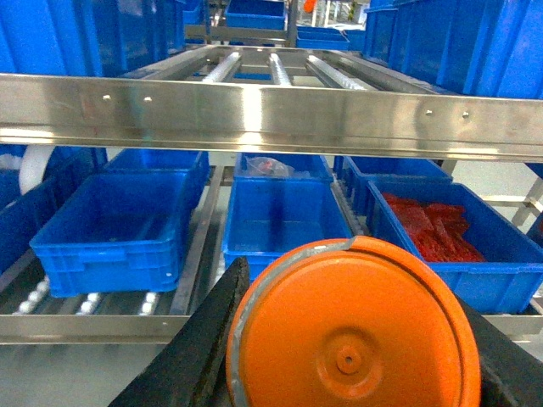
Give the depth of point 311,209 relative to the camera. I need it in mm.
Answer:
1211
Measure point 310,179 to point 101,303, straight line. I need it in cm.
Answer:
72.5
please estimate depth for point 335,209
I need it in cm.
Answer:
100.9
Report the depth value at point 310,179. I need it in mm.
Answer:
1163
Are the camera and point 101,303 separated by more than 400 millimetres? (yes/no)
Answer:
Yes
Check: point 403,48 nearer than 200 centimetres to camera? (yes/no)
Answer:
Yes
